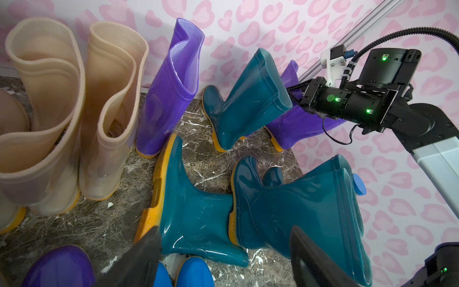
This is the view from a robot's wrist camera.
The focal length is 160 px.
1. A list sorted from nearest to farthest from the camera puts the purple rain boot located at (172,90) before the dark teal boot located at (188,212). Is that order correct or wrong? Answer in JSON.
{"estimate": "correct"}
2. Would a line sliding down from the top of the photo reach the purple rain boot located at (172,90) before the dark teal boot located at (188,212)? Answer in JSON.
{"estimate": "yes"}
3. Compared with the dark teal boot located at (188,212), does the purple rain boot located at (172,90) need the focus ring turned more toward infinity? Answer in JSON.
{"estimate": "no"}
